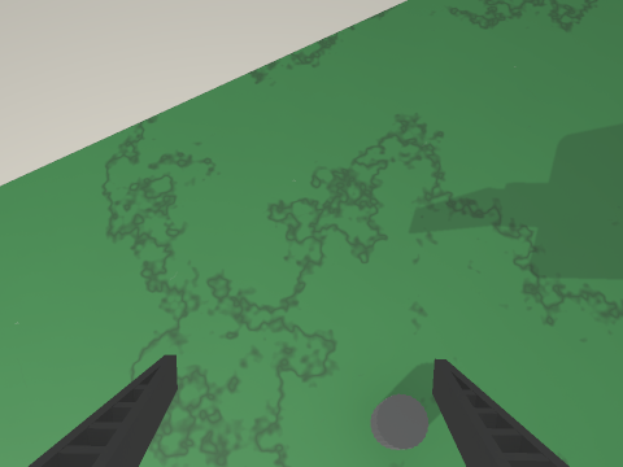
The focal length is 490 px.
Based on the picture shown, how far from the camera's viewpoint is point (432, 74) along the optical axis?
36.8 cm

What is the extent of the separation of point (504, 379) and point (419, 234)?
0.320 ft

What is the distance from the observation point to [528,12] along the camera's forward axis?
39.3 cm

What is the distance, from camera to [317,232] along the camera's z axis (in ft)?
1.036

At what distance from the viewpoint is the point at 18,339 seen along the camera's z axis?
289mm

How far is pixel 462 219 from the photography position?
0.319 m

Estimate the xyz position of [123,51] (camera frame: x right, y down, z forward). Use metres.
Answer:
(-0.534, -0.519, 1.402)

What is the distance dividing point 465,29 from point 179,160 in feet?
0.791

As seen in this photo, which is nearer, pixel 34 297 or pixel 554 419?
pixel 554 419

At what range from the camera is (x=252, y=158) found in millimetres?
339

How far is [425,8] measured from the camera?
39.5 centimetres

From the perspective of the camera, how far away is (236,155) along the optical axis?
1.115 feet

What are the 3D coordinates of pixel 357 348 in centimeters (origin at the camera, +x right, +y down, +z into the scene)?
(2.7, 6.6, 28.6)

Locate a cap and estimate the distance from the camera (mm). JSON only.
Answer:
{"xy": [399, 422], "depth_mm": 242}

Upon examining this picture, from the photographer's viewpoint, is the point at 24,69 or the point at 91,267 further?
the point at 24,69

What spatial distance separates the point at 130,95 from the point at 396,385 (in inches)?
50.24

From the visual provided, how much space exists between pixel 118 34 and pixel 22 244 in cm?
131.4
